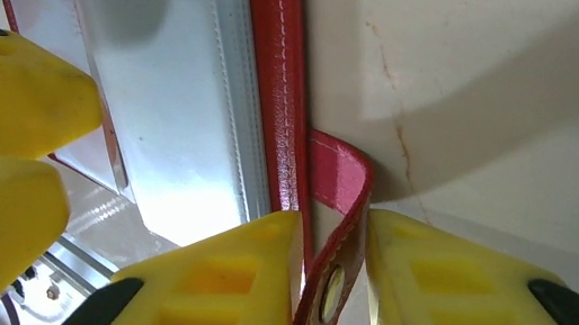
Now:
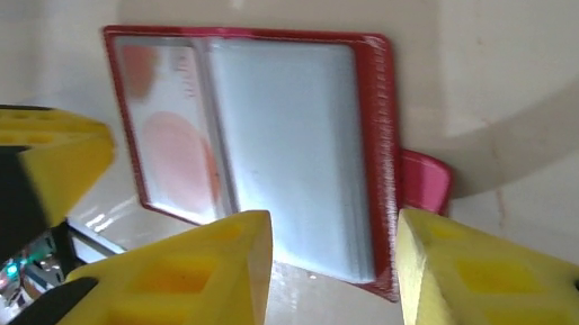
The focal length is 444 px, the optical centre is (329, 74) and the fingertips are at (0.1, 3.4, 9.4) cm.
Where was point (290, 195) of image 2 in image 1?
[180, 171]
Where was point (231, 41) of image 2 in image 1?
out of view
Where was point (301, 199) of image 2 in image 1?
[192, 178]
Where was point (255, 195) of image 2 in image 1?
[143, 166]
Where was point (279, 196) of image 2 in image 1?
[169, 171]
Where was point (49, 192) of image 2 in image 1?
out of view
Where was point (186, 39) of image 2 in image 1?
out of view
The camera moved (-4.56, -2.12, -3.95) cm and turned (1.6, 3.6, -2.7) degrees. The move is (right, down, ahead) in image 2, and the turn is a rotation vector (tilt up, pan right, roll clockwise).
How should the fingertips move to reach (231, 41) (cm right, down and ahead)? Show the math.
Same point in image 1: out of view, so can't triangulate
Depth by eye ≈ 17.2 cm
Right of the camera = (x - centre x) · depth / focal length = (231 - 329) · 17.2 / 444 = -3.8 cm
Down from the camera = (y - centre y) · depth / focal length = (41 - 74) · 17.2 / 444 = -1.3 cm
Offset = (right, down, depth) - fingertips = (-3.8, -1.3, 17.2) - (0.1, 3.4, 9.4) = (-3.9, -4.7, 7.8) cm
Between the fingers? no
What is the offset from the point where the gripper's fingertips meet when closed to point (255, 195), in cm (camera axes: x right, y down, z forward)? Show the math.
Same point in image 1: (143, 166)
Lens distortion: small
Corrected for the turn = (143, 166) rotated by (-1.6, -3.6, 2.7) degrees = (103, 172)
Disparity in x = 103 - 255 = -152 px
Pixels from centre = 103 - 329 = -226 px
Depth = (focal length · move right - pixels from centre · move ahead) / disparity = (444 · (-4.56) - (-226) · (-3.95)) / (-152) = (-2024.64 - 892.7) / (-152) = -2917.34 / (-152) = 19.2 cm
Right of the camera = (x - centre x) · depth / focal length = (255 - 329) · 19.2 / 444 = -3.2 cm
Down from the camera = (y - centre y) · depth / focal length = (195 - 74) · 19.2 / 444 = 5.2 cm
Offset = (right, down, depth) - fingertips = (-3.2, 5.2, 19.2) - (0.1, 3.4, 9.4) = (-3.3, 1.8, 9.8) cm
Between the fingers? no
